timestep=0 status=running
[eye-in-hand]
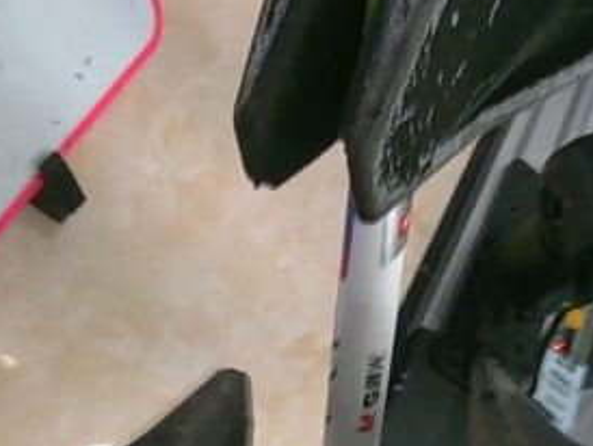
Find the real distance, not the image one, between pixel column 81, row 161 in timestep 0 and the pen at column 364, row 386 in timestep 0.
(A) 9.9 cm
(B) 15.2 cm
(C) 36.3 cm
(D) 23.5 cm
C
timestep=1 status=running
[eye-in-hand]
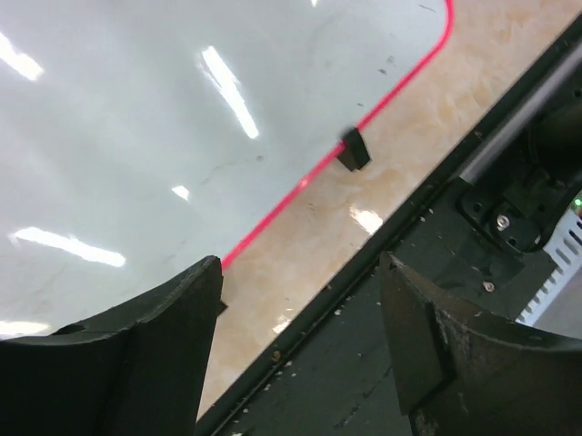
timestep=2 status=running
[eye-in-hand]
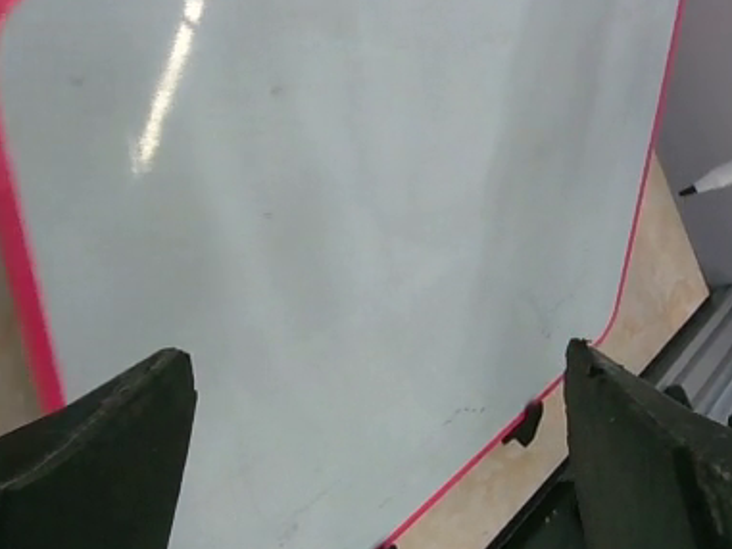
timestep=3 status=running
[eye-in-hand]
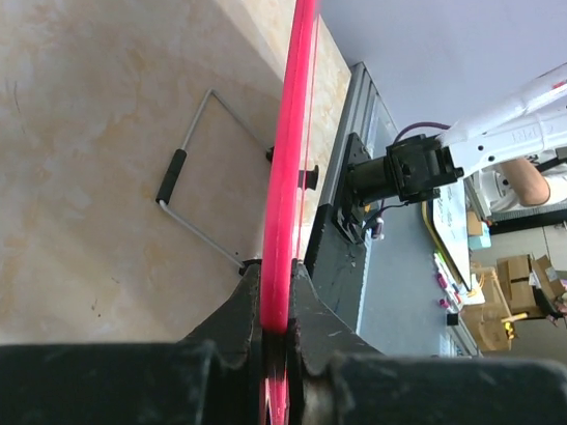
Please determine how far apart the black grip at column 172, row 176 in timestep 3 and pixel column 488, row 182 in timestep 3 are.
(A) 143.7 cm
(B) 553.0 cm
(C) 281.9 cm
A
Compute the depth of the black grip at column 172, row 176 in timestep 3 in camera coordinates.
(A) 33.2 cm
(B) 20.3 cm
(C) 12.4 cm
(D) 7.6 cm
A
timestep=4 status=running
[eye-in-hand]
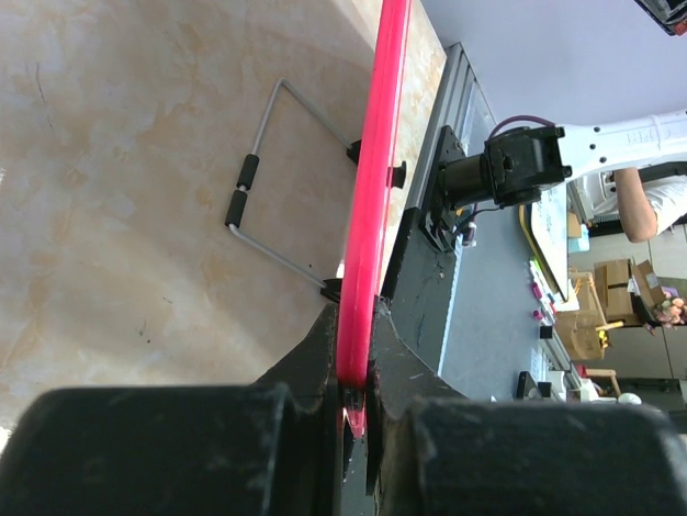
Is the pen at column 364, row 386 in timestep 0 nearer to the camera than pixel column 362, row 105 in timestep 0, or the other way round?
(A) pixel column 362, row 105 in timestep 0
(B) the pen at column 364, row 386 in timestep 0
A
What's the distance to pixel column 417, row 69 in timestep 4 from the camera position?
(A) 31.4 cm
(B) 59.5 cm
B
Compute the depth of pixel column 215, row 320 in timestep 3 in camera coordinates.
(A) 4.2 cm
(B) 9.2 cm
B
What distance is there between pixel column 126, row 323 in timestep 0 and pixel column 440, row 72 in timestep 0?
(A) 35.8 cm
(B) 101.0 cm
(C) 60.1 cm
A
